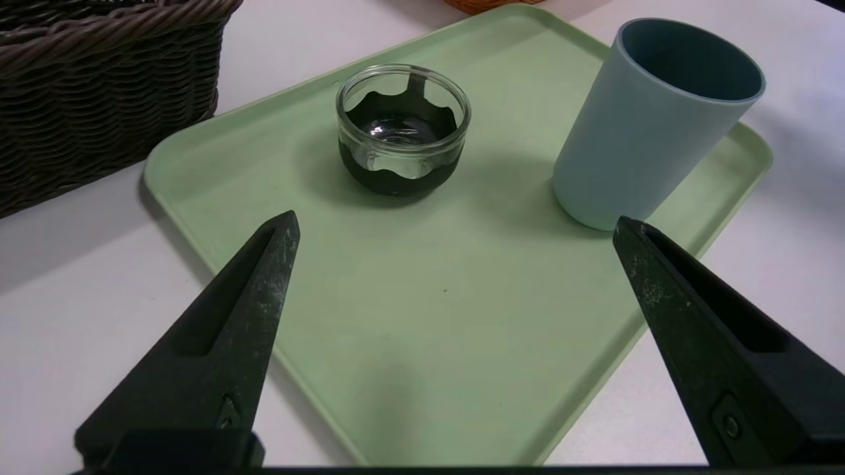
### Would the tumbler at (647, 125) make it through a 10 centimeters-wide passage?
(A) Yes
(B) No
A

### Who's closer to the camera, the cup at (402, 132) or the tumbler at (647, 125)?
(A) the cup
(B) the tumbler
B

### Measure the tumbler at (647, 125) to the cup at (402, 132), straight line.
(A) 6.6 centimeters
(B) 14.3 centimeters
B

